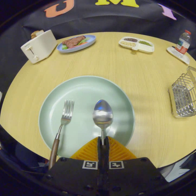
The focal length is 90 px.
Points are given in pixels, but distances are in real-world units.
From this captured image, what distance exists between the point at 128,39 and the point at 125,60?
0.22 meters

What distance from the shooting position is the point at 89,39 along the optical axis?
0.36 meters

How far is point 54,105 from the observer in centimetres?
19.1

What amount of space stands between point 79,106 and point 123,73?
15.8 centimetres

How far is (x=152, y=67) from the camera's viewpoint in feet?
0.77

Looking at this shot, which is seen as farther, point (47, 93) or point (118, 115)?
point (47, 93)

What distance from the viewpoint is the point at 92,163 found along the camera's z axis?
2.35 inches

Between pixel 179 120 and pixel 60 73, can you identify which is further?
pixel 60 73

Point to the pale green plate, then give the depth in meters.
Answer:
[82, 87], 0.207 meters

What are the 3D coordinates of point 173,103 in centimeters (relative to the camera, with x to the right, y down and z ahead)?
(18.0, 1.5, 15.1)

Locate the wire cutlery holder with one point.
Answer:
[189, 94]

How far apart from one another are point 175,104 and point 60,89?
0.28 m

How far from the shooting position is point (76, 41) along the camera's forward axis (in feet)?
1.13

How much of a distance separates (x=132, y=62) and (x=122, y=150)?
28.3cm

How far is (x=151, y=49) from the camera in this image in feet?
0.89

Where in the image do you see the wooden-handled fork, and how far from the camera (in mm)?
(64, 119), 175 mm

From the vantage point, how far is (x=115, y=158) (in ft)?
0.24

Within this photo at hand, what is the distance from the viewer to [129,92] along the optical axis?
0.20 metres

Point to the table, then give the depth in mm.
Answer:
[147,76], 219 mm

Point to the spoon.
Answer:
(102, 114)

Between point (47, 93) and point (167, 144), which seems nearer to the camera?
point (167, 144)

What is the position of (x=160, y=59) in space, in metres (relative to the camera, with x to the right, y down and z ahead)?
(0.246, -0.182, 0.249)
